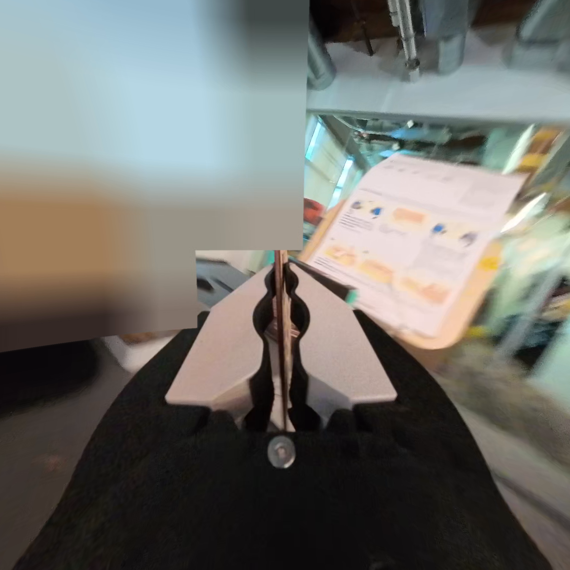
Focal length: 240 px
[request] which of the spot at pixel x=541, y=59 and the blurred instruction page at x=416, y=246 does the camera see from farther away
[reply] The spot at pixel x=541, y=59, by depth.
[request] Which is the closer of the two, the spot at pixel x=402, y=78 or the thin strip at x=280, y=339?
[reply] The thin strip at x=280, y=339 is closer.
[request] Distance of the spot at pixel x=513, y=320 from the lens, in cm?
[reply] It's 380.6 centimetres away.
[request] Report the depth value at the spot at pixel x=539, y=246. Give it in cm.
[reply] I'd estimate 372.3 centimetres.
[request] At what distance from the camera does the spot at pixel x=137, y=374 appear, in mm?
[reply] Somewhere near 71 millimetres.
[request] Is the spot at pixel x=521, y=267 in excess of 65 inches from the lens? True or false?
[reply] true
